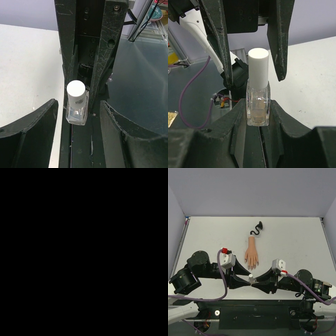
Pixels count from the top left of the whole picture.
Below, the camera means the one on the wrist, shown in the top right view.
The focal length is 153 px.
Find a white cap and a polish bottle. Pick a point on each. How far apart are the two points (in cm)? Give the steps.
White cap: at (258, 67), depth: about 11.0 cm
Polish bottle: at (258, 105), depth: about 12.5 cm
Difference in the image plane: about 3.0 cm
Depth difference = 12.5 - 11.0 = 1.5 cm
Distance = sqrt(difference in the image plane^2 + depth difference^2) = sqrt(3.0^2 + 1.5^2) = 3.4 cm
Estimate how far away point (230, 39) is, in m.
0.730
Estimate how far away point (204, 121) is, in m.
0.525
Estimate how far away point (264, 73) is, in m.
0.115
